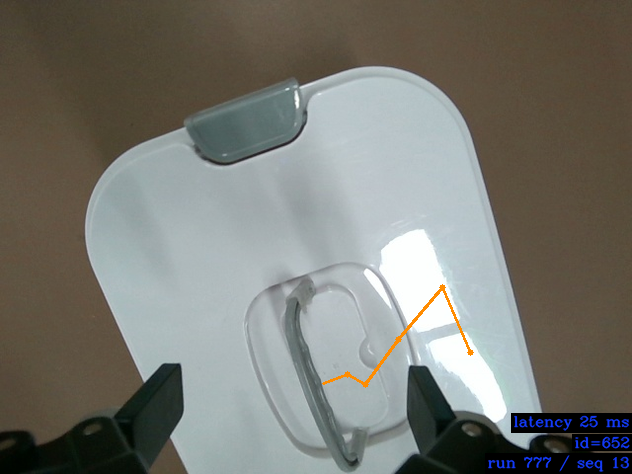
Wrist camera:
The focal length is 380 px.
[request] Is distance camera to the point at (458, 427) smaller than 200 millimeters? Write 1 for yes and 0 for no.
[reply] 1
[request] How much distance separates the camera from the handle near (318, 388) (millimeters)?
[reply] 240
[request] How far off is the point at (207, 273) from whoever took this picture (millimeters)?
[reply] 224
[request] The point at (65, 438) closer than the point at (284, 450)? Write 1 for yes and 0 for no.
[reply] 1
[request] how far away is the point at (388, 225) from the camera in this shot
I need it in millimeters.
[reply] 223
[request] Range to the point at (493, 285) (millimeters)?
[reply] 232
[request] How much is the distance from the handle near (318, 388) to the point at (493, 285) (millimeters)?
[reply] 125
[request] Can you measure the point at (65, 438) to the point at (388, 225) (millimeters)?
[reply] 174
